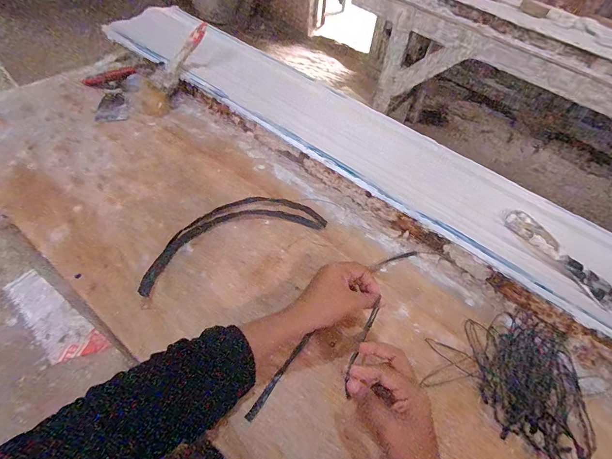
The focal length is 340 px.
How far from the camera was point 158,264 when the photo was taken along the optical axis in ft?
1.541

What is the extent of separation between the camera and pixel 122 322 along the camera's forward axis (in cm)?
42.7

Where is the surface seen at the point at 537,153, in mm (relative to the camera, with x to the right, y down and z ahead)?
(1394, -459, 2031)

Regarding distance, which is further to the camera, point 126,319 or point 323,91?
point 323,91

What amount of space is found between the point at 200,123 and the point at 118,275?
35.2 cm

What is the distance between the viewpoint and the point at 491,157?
2.161 m

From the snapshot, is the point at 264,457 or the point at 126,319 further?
the point at 126,319

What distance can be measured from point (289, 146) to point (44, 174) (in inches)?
16.09

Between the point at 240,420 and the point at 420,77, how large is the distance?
1364 mm

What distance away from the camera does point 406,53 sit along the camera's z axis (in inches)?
52.11

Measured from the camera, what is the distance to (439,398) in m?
0.412

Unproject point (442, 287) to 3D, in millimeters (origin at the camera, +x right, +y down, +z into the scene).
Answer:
(206, 88, 508)

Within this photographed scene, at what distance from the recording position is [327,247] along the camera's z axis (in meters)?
0.530

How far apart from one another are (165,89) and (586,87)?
1205 millimetres

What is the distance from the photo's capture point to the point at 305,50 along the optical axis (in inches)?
101.26

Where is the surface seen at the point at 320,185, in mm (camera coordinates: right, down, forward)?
(26, -80, 605)

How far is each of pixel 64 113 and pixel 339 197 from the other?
558 mm

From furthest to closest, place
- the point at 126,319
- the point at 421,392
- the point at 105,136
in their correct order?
the point at 105,136, the point at 126,319, the point at 421,392

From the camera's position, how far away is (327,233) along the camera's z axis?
546 millimetres

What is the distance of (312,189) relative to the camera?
60.2 centimetres

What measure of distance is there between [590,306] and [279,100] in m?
0.671

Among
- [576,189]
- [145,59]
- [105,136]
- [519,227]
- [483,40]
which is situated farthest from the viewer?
[576,189]

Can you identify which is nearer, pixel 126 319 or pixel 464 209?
pixel 126 319
